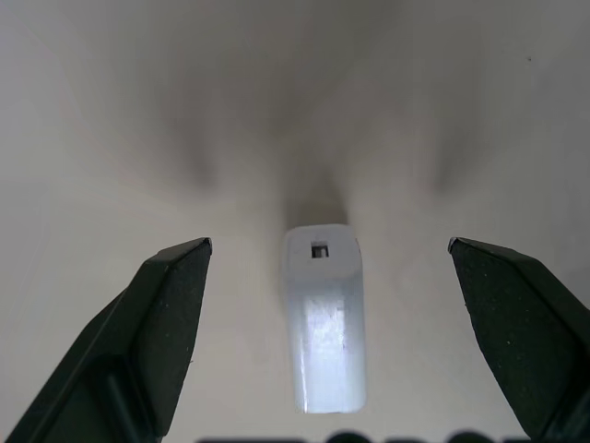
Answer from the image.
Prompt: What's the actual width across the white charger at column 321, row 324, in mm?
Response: 22 mm.

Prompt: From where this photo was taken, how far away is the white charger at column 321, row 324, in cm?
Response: 10.2 cm.

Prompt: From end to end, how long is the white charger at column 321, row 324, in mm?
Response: 58 mm.

